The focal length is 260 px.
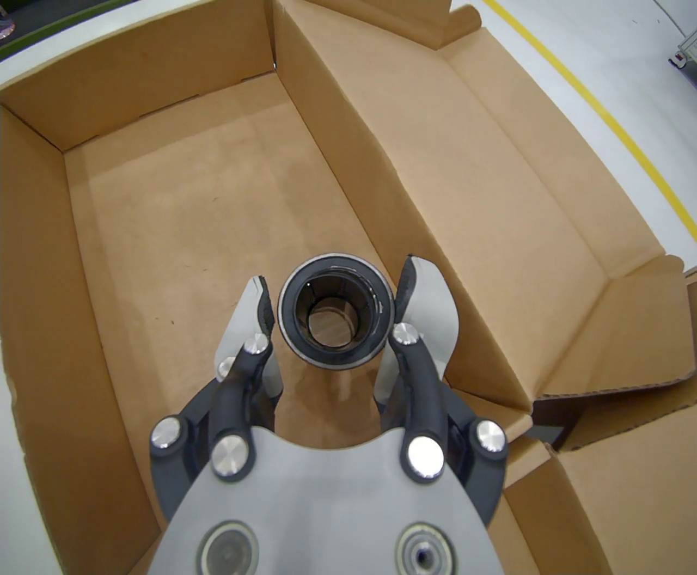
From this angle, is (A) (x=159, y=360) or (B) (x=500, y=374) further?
(A) (x=159, y=360)

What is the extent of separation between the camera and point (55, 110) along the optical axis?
7.08 inches

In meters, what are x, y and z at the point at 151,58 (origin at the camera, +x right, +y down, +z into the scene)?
(-0.139, -0.165, 0.184)

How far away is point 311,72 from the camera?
0.173 m

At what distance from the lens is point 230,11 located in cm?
18.0

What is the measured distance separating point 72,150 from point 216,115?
128mm

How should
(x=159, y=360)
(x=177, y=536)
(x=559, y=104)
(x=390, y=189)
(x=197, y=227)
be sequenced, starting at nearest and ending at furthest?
(x=177, y=536) → (x=390, y=189) → (x=159, y=360) → (x=197, y=227) → (x=559, y=104)

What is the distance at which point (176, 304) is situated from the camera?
18.1 cm

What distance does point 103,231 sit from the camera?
0.193m

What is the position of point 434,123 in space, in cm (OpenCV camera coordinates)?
(6.9, -10.8, 17.7)

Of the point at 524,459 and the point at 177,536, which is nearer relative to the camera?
the point at 177,536

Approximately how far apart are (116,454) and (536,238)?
298mm

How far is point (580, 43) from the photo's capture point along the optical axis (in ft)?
4.107

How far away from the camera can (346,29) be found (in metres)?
0.190

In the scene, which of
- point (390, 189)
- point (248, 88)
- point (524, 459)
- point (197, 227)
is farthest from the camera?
point (248, 88)

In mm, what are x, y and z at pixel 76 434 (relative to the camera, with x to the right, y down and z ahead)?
(-136, 83, 127)

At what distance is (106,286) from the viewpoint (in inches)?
7.19

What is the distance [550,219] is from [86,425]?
34.6 centimetres

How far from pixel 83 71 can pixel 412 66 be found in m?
0.252

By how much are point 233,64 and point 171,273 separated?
18.3 centimetres

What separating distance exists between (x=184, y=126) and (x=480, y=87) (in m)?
0.296

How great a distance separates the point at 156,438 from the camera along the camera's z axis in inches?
2.62
